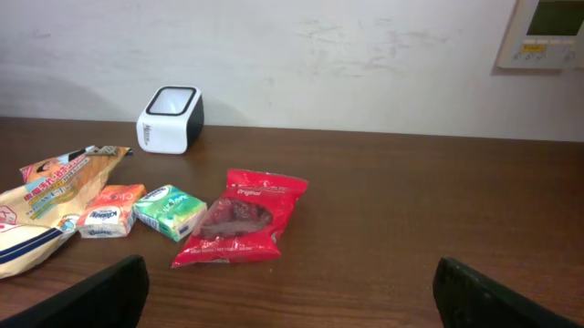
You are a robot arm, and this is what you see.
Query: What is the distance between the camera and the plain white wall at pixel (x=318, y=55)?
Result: Depth: 565 mm.
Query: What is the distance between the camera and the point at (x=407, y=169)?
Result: Depth: 493 mm.
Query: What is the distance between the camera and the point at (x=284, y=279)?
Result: Depth: 296 mm.
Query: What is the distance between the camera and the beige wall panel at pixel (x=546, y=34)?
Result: Depth: 515 mm.
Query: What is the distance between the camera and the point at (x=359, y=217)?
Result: Depth: 383 mm.
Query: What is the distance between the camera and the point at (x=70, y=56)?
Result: Depth: 601 mm.
